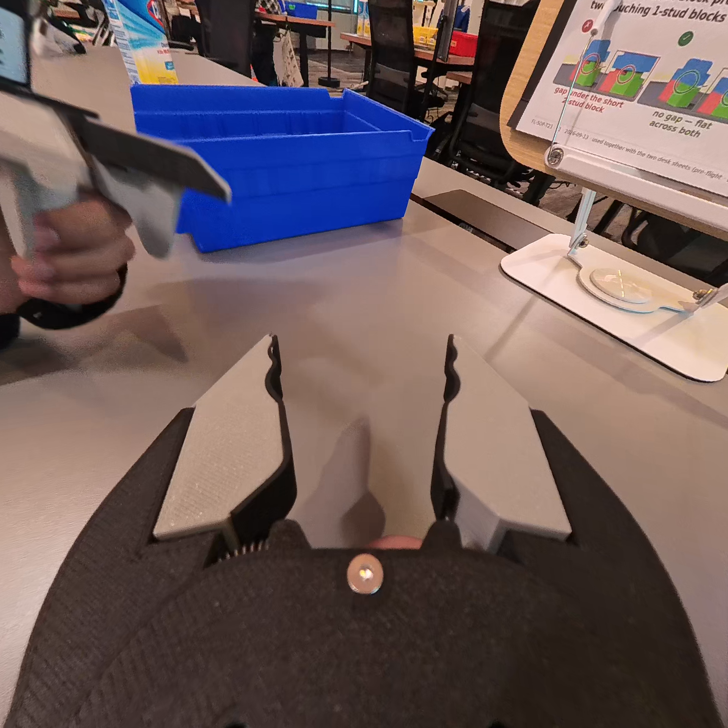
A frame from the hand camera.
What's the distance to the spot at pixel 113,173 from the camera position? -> 16.2 centimetres from the camera.
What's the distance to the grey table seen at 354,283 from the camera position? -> 31.4 centimetres from the camera.
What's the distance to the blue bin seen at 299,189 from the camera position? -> 31.9 centimetres from the camera.
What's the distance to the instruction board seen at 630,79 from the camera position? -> 21.4 centimetres from the camera.
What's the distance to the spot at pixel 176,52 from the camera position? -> 111.7 centimetres from the camera.
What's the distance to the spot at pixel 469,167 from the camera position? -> 195.5 centimetres from the camera.
